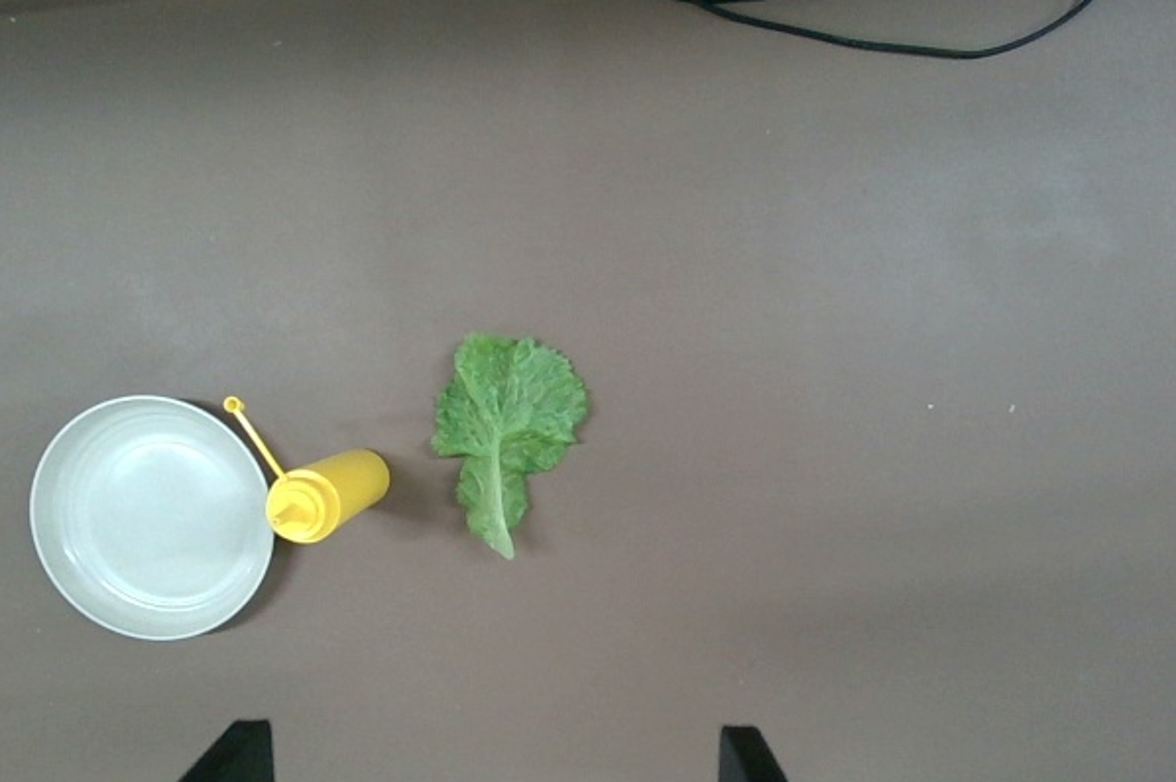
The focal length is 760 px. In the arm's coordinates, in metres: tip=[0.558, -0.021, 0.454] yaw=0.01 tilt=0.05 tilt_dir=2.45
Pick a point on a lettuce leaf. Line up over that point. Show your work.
Lettuce leaf: at (512, 409)
Spot straight below the gripper: (556, 493)
Gap right in the picture ≈ -0.032 m
Gap up in the picture ≈ 0.068 m
Picture right, in the arm's axes = (cos(yaw), sin(yaw)) = (cos(0.01), sin(0.01)) = (1.000, 0.010)
Picture up, in the arm's axes = (-sin(yaw), cos(yaw)) = (-0.010, 1.000)
Move = gap right × picture right + gap up × picture up = -0.032 × (1.000, 0.010) + 0.068 × (-0.010, 1.000) = (-0.033, 0.068) m
Target = tip + move = (0.558, -0.021) + (-0.033, 0.068) = (0.525, 0.047) m
Distance to move = √((-0.033)² + 0.068²) = 0.076 m
Lined up before the move (within 0.02 m)? 0.076 ≥ 0.02, so no
